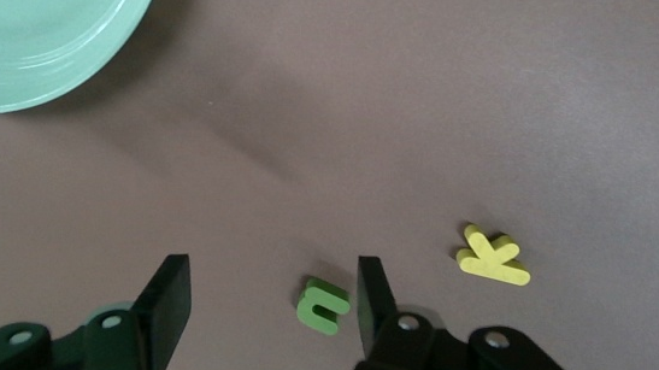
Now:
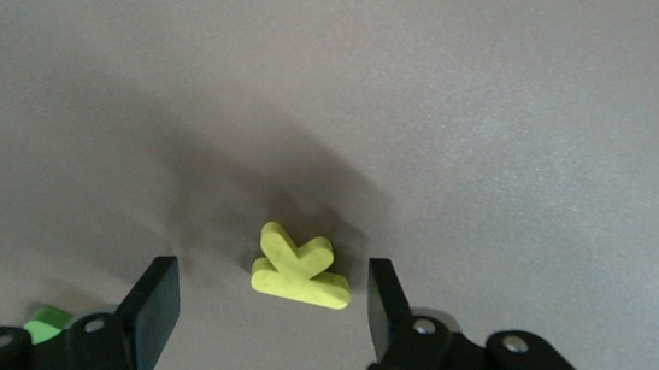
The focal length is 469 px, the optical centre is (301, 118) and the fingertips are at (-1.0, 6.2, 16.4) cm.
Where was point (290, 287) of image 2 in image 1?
[487, 269]
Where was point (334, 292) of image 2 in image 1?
[517, 273]
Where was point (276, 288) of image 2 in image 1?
[477, 270]
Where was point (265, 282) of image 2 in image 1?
[470, 266]
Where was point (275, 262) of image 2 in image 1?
[478, 252]
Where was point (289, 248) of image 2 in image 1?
[488, 243]
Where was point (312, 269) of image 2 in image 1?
[504, 257]
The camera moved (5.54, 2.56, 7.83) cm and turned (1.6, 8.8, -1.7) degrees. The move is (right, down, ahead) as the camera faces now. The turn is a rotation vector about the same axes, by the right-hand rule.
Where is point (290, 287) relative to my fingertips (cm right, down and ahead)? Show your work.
Match in image 1: (487, 269)
Lens distortion: small
With the camera's turn undone = (487, 269) rotated by (-1.6, -8.8, 1.7) degrees = (405, 280)
Parallax in x = 405 - 290 = 115 px
Pixels from centre = 405 - 301 = 104 px
Depth = (focal length * move right - pixels from centre * move ahead) / parallax = (469 * 5.54 - 104 * 7.83) / 115 = (2598.26 - 814.32) / 115 = 1783.94 / 115 = 15.5 cm
Right of the camera = (x - centre x) * depth / focal length = (290 - 301) * 15.5 / 469 = -0.4 cm
Down from the camera = (y - centre y) * depth / focal length = (287 - 118) * 15.5 / 469 = 5.6 cm
Offset = (right, down, depth) - fingertips = (-0.4, 5.6, 15.5) - (-1.0, 6.2, 16.4) = (0.6, -0.6, -0.9) cm
If I closed now, would that point be between the fingertips? yes
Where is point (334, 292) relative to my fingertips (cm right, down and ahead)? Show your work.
Match in image 1: (517, 273)
Lens distortion: small
With the camera's turn undone = (517, 273) rotated by (-1.6, -8.8, 1.7) degrees = (432, 284)
Parallax in x = 432 - 334 = 98 px
Pixels from centre = 432 - 301 = 131 px
Depth = (focal length * move right - pixels from centre * move ahead) / parallax = (469 * 5.54 - 131 * 7.83) / 98 = (2598.26 - 1025.73) / 98 = 1572.53 / 98 = 16.0 cm
Right of the camera = (x - centre x) * depth / focal length = (334 - 301) * 16.0 / 469 = 1.1 cm
Down from the camera = (y - centre y) * depth / focal length = (292 - 118) * 16.0 / 469 = 5.9 cm
Offset = (right, down, depth) - fingertips = (1.1, 5.9, 16.0) - (-1.0, 6.2, 16.4) = (2.1, -0.3, -0.4) cm
If I closed now, would that point be between the fingertips? maybe
